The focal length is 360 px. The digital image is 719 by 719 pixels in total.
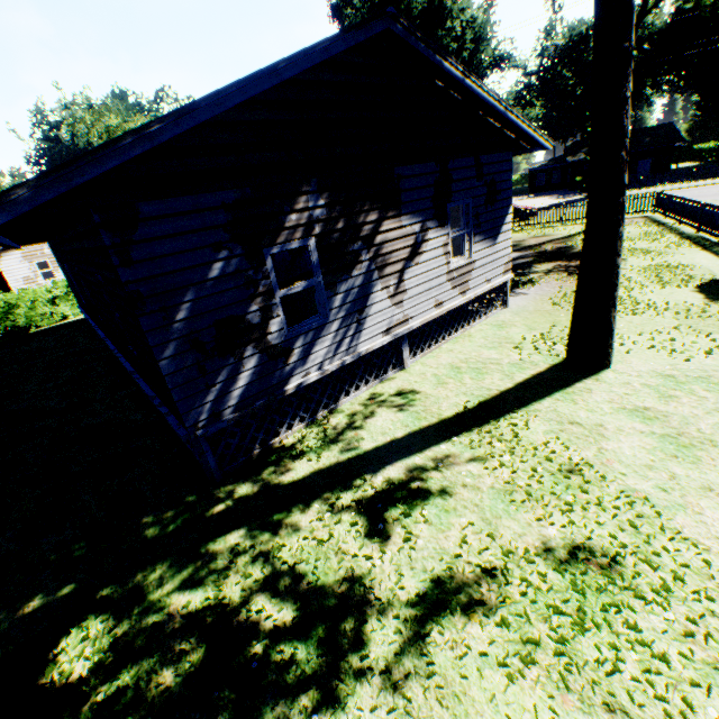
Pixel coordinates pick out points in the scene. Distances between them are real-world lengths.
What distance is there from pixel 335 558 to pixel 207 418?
3.01 meters

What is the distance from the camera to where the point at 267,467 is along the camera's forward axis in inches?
253

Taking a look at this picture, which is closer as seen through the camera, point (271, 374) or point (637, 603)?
point (637, 603)

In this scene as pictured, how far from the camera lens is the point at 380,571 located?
4.33m

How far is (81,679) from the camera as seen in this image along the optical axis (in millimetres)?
3748

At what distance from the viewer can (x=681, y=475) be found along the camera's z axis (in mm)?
4852

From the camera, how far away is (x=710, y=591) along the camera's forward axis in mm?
3578

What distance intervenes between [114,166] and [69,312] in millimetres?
24020

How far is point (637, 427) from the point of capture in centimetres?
581

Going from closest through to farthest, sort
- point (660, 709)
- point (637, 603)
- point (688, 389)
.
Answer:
point (660, 709)
point (637, 603)
point (688, 389)

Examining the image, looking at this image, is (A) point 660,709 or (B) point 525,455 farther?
(B) point 525,455

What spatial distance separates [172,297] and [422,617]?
5142mm

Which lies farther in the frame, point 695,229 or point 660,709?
point 695,229

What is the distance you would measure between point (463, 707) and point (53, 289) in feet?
91.7

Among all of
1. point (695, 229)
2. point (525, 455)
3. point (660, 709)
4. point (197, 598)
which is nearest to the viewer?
point (660, 709)

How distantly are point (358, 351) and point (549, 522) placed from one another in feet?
15.2

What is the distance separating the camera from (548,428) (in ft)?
20.1

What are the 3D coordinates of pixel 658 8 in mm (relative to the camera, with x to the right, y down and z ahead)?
(16630, -19501, 19969)

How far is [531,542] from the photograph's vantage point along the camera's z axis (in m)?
4.35

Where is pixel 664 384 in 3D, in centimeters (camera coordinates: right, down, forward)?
(569, 47, 670)

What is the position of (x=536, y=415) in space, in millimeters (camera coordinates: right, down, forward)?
(3182, 1000, 6465)

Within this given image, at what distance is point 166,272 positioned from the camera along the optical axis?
5078mm

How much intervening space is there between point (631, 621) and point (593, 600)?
319 millimetres
